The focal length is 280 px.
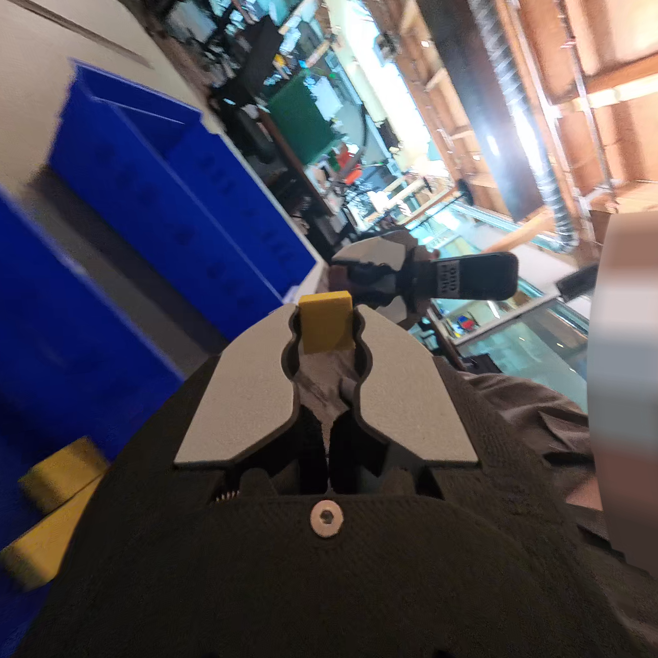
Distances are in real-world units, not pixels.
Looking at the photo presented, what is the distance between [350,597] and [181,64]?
4.382 meters

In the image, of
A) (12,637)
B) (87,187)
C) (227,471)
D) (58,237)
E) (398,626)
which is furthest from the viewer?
(87,187)

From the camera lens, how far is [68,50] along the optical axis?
1.278ft

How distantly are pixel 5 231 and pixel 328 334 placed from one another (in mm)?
165

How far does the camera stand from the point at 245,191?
447 millimetres

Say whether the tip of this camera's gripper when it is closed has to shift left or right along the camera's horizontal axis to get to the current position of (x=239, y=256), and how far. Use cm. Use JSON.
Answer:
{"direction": "left", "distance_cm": 9.3}

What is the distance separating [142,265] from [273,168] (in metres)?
2.523

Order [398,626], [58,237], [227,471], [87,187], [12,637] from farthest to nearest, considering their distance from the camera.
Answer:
[87,187]
[58,237]
[12,637]
[227,471]
[398,626]

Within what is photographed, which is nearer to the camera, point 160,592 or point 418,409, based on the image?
point 160,592

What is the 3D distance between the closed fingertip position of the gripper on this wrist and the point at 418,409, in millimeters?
80

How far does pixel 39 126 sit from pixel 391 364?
439 mm

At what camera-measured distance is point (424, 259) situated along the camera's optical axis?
0.299 metres

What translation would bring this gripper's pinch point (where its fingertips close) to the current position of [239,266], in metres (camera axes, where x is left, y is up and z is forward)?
(0.096, 0.057, 0.152)

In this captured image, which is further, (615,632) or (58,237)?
(58,237)

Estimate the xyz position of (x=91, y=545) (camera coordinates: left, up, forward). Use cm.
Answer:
(4.3, -3.9, 4.9)

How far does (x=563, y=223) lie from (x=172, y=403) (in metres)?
4.739

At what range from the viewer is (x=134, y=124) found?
0.327 metres

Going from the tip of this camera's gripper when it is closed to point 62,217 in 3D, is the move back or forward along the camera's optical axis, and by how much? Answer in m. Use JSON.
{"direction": "forward", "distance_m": 0.116}

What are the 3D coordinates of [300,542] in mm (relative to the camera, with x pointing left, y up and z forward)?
(5, -36, 47)

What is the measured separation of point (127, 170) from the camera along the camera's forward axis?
0.862 feet

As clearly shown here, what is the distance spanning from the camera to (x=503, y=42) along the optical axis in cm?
272.7

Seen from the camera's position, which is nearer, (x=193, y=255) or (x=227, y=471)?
(x=227, y=471)

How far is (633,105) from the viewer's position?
8.724 ft

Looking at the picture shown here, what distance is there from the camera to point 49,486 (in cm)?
14.9

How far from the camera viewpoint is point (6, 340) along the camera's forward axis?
15.4 centimetres

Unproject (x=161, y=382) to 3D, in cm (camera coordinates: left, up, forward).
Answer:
(9.5, -3.1, 15.7)

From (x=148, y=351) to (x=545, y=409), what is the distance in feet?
1.492
